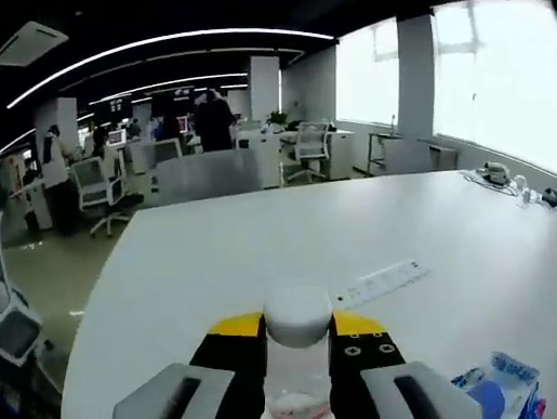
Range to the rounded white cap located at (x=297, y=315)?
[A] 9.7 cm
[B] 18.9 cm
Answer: [A]
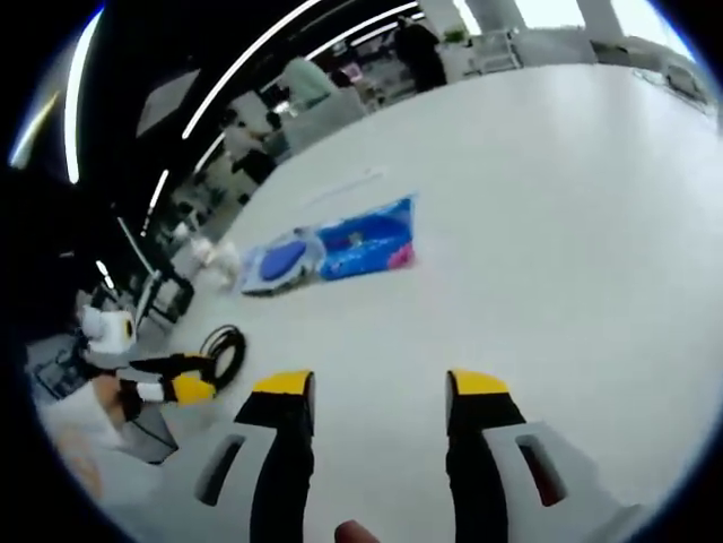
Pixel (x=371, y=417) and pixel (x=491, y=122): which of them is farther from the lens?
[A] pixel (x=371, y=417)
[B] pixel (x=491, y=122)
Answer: [B]
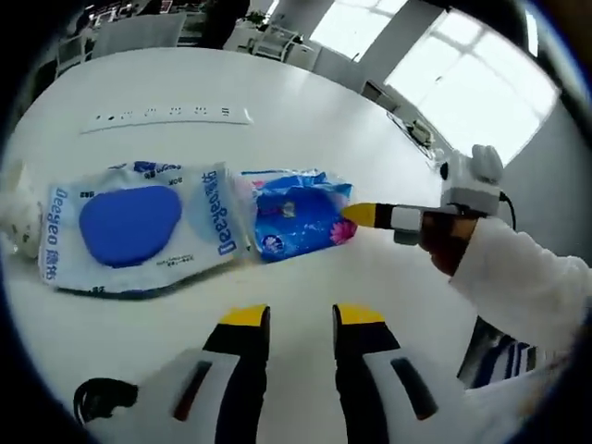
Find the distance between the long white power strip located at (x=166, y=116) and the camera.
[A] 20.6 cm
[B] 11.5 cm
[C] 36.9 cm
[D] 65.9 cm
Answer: [A]
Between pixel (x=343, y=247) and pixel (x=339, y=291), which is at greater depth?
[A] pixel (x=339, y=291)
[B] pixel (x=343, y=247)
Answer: [B]
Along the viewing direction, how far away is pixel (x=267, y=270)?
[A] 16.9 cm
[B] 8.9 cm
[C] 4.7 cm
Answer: [A]
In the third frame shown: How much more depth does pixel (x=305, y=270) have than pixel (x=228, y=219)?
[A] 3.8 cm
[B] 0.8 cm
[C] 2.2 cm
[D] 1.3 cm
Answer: [A]
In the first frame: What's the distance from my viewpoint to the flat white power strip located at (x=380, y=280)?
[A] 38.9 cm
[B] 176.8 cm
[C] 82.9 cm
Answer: [A]
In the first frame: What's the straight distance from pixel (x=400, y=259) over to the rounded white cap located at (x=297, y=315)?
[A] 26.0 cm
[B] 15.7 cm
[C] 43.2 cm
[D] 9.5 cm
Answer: [C]
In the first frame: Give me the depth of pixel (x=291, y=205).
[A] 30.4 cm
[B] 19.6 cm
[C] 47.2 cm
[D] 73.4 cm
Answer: [D]
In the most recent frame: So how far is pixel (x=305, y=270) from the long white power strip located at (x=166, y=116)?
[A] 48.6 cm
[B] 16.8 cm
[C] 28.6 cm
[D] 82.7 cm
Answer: [C]
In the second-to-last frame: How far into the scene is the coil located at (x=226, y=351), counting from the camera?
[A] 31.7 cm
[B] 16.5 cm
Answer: [A]
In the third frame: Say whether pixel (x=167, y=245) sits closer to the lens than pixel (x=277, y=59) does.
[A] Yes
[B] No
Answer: [A]
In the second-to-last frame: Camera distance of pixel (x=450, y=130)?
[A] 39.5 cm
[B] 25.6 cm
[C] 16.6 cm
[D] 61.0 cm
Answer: [A]
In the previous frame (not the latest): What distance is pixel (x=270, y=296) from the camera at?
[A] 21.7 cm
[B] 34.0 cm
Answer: [B]
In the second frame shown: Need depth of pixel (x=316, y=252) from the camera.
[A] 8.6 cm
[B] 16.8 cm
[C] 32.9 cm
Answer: [C]
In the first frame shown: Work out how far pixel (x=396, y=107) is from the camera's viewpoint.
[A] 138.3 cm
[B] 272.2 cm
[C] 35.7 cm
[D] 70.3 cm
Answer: [B]
